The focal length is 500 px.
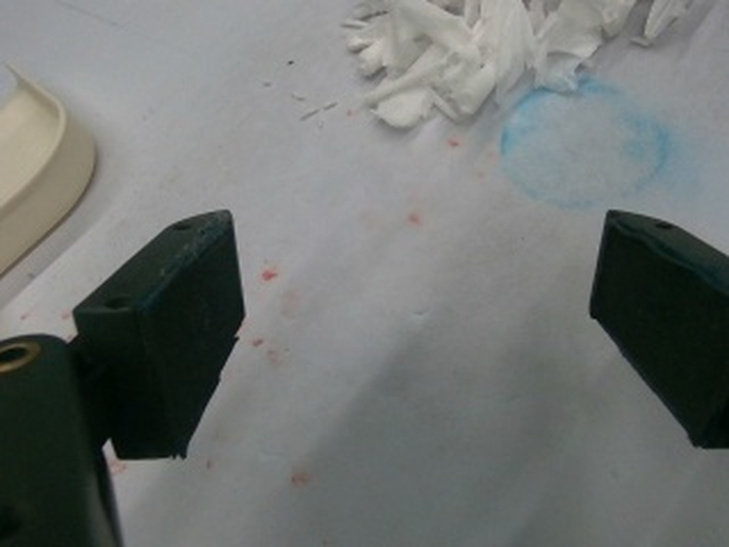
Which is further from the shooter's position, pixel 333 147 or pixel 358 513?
pixel 333 147

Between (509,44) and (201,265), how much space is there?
0.128 meters

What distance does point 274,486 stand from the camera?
11.7 cm

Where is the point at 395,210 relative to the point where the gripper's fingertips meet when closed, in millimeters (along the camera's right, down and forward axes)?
(-2, -14, 39)

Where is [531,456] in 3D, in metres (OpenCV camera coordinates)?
(0.036, 0.039, 0.104)

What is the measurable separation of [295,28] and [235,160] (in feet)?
0.235

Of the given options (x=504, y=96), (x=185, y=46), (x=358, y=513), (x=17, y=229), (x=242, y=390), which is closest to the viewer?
(x=358, y=513)

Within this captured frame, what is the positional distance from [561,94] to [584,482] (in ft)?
0.361

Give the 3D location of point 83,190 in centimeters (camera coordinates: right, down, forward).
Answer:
(-10.5, -3.1, 19.1)

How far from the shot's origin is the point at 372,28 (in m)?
0.192

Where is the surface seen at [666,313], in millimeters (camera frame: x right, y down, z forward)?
(49, 6, 77)

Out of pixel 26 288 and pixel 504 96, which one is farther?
pixel 26 288

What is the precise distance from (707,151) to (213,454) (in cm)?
15.0

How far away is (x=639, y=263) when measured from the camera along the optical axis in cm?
8.2

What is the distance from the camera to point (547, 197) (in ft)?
0.436

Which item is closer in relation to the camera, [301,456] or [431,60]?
[301,456]

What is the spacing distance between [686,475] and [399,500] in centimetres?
5.8

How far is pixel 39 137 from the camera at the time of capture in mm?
217

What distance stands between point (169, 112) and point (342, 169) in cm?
9.0

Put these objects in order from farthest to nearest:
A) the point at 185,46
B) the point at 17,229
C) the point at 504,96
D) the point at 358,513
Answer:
1. the point at 185,46
2. the point at 17,229
3. the point at 504,96
4. the point at 358,513

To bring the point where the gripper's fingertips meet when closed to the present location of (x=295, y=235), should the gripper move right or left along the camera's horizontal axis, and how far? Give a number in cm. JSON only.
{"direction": "left", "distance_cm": 3.2}

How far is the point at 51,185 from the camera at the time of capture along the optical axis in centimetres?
17.8

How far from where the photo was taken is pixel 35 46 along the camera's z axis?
0.270 metres

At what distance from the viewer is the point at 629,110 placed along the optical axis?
0.454 feet

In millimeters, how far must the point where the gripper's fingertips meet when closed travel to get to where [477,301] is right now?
27

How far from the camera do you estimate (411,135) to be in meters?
0.159

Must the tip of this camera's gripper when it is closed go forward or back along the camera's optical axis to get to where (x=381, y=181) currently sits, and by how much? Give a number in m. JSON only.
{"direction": "forward", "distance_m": 0.046}
